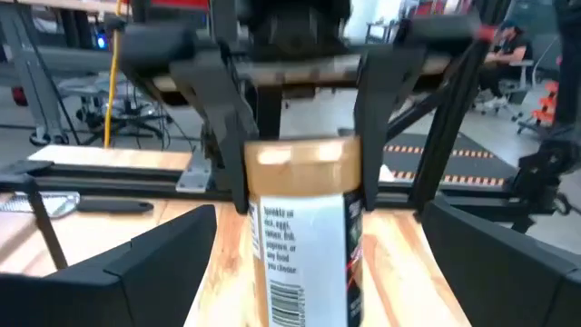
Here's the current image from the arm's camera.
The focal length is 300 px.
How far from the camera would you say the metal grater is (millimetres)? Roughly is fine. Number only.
467
